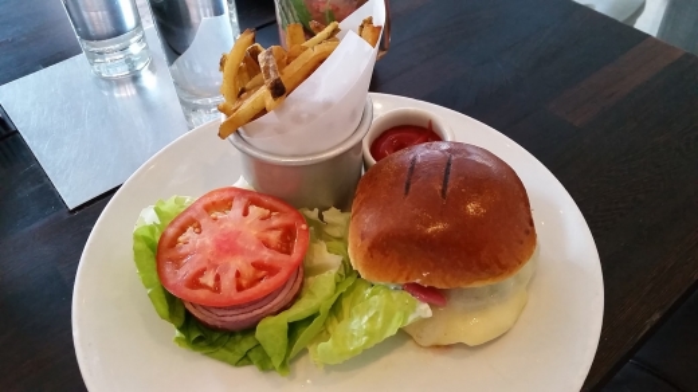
the pile of french fries at column 275, row 69 length: 104 millimeters
the lettuce under tomato at column 302, row 325 actual length: 172 millimeters
the hamburger at column 447, row 239 width (real): 120 millimeters
true width of the red tomato slice at column 231, row 247: 92 millimeters
